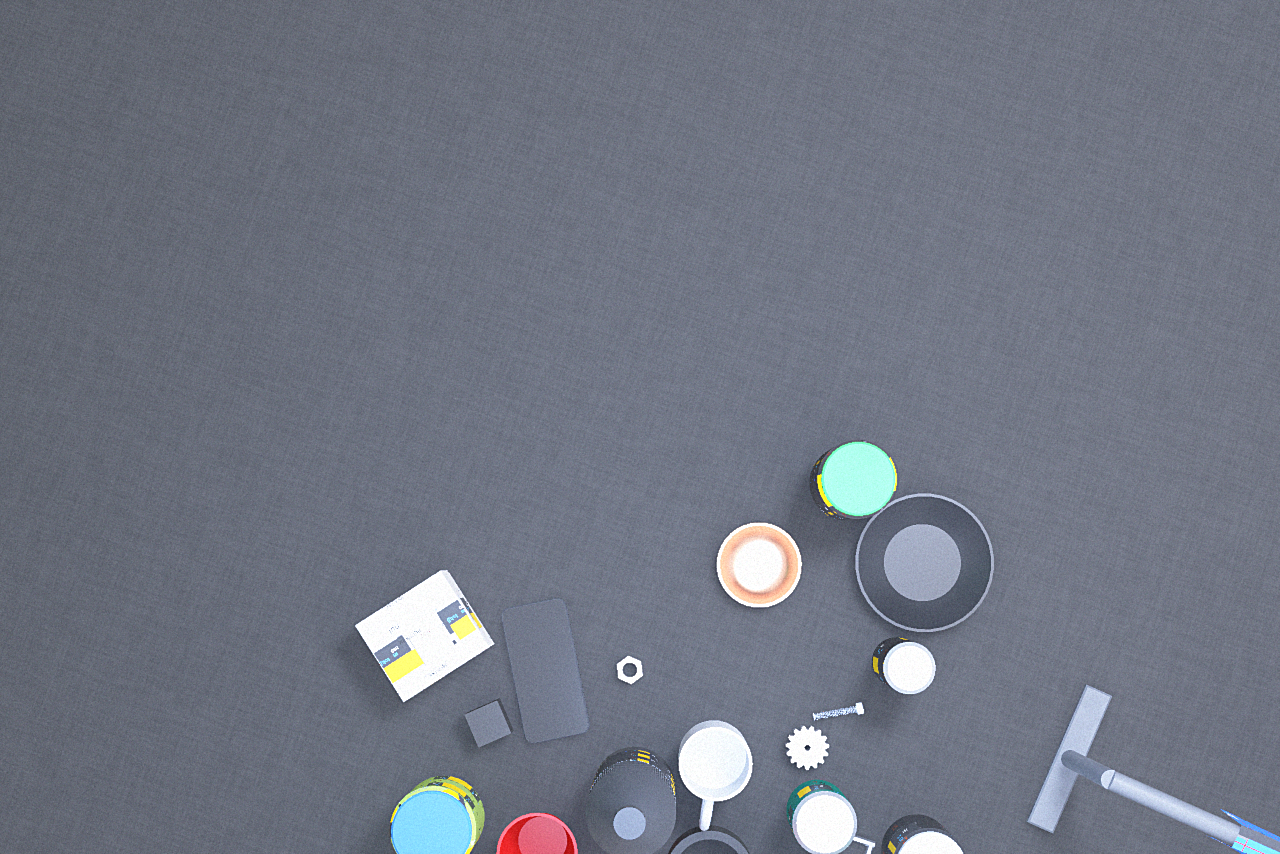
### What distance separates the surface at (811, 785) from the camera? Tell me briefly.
About 2.30 metres.

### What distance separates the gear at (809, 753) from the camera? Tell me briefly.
About 2.33 metres.

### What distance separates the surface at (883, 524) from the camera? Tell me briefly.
About 2.35 metres.

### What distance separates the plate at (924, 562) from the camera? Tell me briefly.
About 2.36 metres.

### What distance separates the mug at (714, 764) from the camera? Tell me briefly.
About 2.35 metres.

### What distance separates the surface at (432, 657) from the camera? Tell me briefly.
About 2.29 metres.

